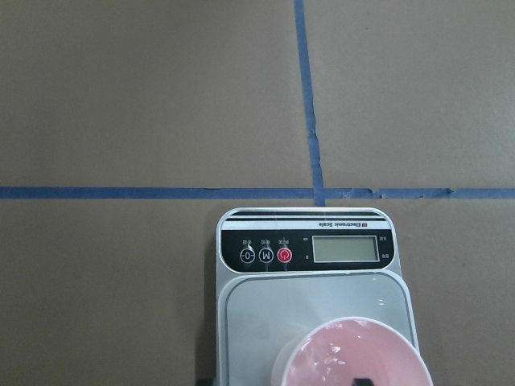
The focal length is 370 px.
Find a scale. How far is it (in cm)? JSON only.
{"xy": [299, 268], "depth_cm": 29.3}
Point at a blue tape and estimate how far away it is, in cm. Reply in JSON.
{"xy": [319, 192], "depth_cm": 33.8}
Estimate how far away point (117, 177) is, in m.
0.316
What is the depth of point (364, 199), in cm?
34.2
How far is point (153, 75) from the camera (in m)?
0.349
